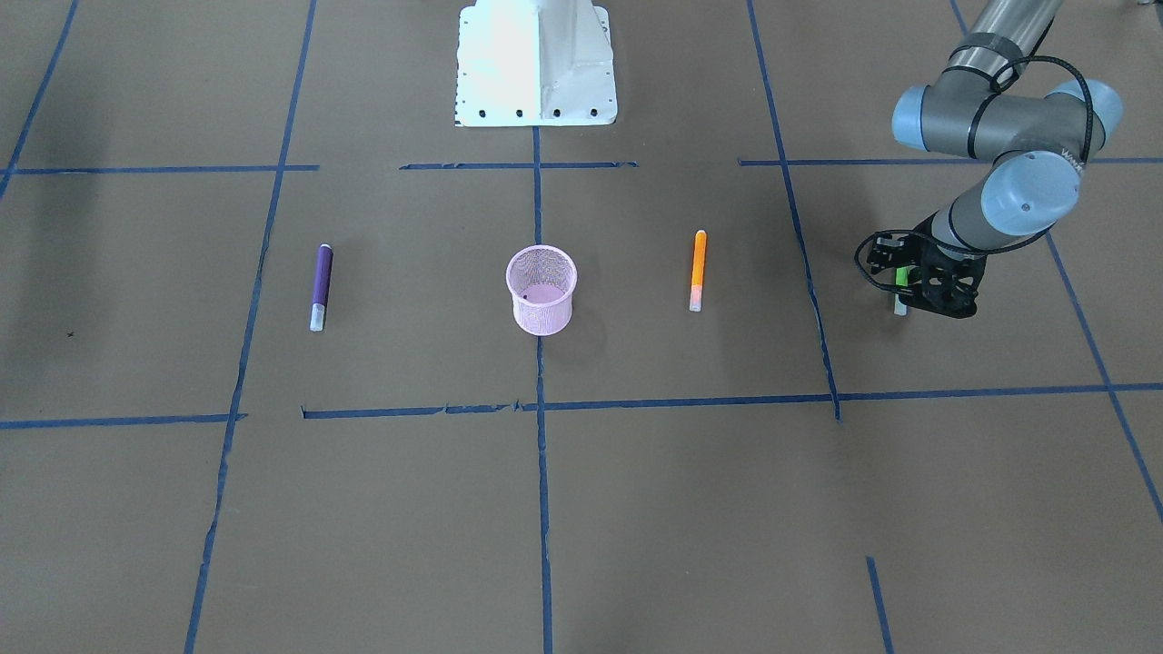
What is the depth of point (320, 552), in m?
0.751
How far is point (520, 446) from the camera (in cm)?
81.4
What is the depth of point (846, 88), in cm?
109.1
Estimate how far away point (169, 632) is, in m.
0.706
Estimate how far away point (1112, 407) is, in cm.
87.7
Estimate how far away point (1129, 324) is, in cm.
92.6
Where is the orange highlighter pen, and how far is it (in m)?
(699, 271), 0.921 m
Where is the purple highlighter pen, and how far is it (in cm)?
(324, 261), 90.1 cm
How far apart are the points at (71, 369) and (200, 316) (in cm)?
16.7
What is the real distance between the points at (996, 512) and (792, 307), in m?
0.367
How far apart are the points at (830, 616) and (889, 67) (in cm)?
93.1
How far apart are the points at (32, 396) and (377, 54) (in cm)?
71.6
